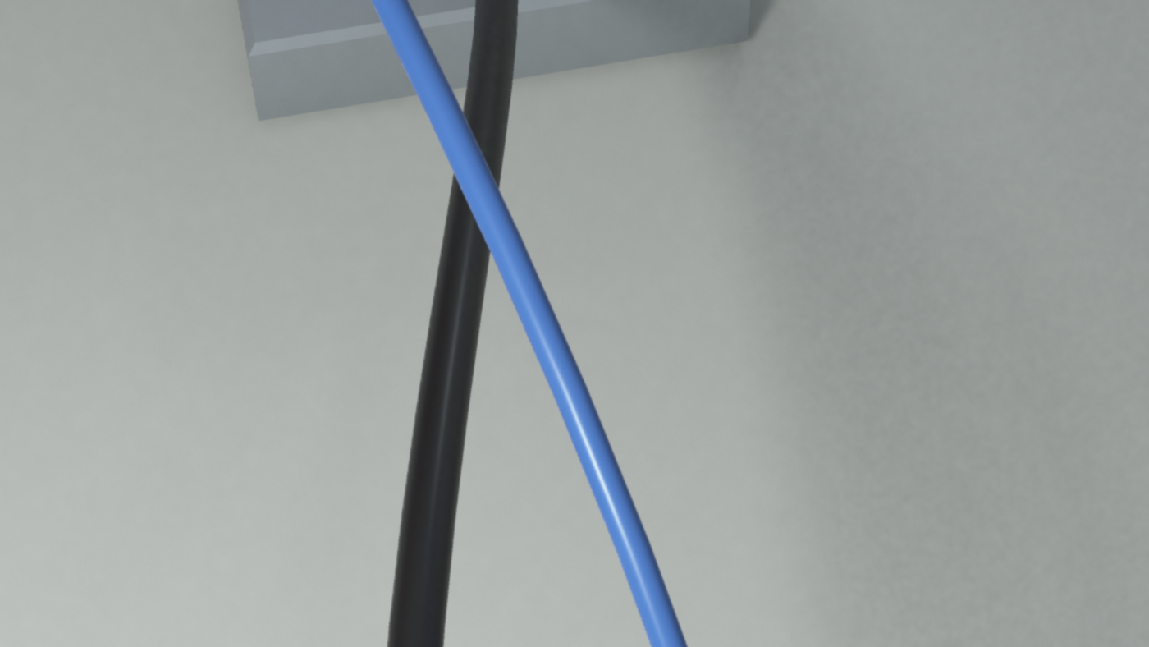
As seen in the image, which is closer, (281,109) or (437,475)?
(437,475)

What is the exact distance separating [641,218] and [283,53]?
0.291ft

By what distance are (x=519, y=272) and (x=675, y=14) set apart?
268 millimetres

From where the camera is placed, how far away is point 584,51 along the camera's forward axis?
0.83 meters

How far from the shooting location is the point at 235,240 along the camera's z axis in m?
0.81

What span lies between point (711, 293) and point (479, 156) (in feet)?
0.79

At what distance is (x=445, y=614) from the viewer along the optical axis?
0.56 meters

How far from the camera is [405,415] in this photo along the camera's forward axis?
79.1cm

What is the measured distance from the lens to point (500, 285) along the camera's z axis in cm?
80.8

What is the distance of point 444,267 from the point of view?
24.63 inches

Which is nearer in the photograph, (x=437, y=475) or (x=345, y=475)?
(x=437, y=475)

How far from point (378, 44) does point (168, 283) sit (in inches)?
2.82

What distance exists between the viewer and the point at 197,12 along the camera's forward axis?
84.8 cm

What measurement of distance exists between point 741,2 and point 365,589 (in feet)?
0.54

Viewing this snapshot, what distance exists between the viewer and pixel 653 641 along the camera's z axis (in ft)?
1.84

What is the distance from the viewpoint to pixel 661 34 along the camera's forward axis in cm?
83.0

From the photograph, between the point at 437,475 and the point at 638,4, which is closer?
the point at 437,475

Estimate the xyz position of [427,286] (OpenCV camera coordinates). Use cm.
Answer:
(-3.3, -0.8, 80.8)

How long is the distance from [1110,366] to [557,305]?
12.3 cm

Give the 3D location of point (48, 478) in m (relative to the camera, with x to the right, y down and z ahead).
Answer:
(-0.114, 0.034, 0.784)

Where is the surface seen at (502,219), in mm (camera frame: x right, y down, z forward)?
(-11, -16, 568)
